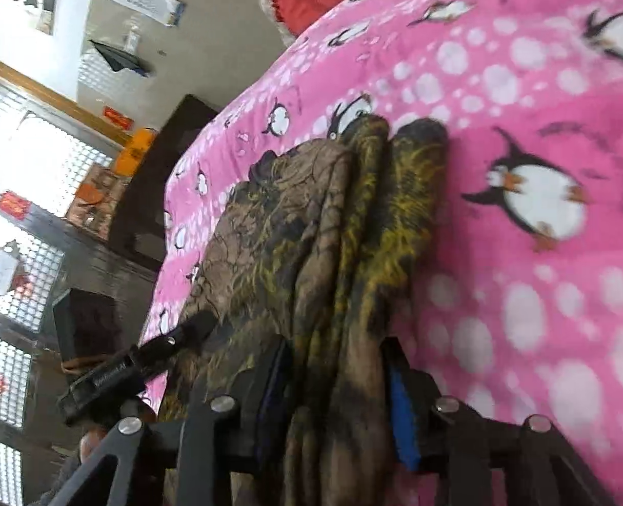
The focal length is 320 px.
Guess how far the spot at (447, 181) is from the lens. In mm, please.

128 mm.

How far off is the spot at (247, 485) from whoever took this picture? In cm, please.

9.0 cm.

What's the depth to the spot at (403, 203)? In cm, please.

12.4 cm.

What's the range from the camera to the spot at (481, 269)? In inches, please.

4.2 in.

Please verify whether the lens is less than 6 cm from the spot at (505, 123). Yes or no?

No.

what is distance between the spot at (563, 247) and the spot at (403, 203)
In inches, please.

2.6 in.

